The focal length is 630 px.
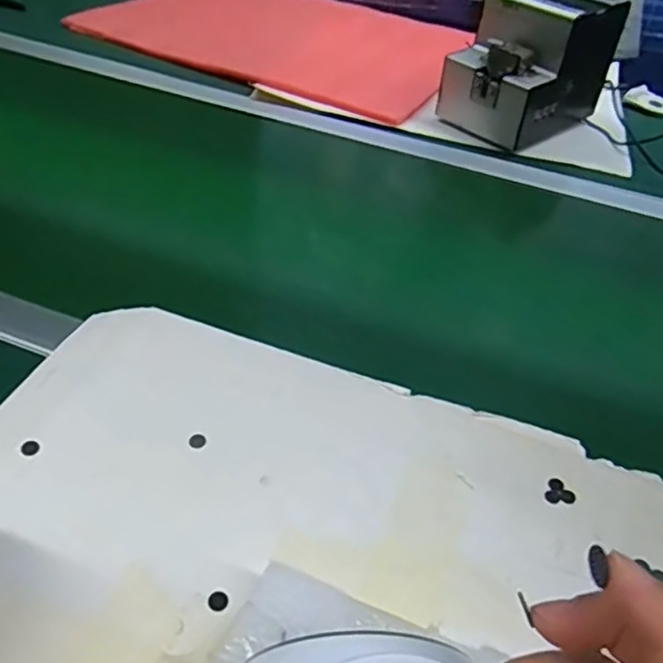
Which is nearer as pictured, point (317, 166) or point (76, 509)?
point (76, 509)

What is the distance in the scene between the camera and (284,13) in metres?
1.065

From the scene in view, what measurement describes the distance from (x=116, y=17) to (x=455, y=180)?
63.5cm

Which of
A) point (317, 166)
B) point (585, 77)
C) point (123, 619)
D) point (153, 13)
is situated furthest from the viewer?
point (317, 166)

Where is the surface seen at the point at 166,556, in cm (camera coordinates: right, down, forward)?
(-9.2, 12.7, 35.0)

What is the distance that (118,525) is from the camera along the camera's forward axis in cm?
36.1

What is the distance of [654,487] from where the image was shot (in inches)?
15.63

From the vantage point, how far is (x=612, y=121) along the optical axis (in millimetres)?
850

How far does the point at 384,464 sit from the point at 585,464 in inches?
5.29

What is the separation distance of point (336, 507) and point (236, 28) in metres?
0.858

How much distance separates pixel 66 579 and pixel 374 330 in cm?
104.2

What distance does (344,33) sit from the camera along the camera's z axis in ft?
3.404

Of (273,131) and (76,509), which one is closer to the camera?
(76,509)

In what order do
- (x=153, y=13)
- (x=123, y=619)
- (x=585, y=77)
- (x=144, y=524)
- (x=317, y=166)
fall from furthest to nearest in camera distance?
(x=317, y=166)
(x=153, y=13)
(x=585, y=77)
(x=144, y=524)
(x=123, y=619)

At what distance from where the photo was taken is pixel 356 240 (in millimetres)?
1298

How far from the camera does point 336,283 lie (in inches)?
52.74

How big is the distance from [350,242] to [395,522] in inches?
38.33

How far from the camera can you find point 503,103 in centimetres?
73.9

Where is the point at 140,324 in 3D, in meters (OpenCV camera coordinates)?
(-0.142, -0.005, 0.471)

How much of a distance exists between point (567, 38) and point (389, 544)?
2.006ft

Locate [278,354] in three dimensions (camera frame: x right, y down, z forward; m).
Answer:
(-0.039, 0.017, 0.462)

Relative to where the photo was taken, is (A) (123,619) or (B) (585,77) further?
(B) (585,77)

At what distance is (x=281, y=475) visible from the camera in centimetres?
39.2
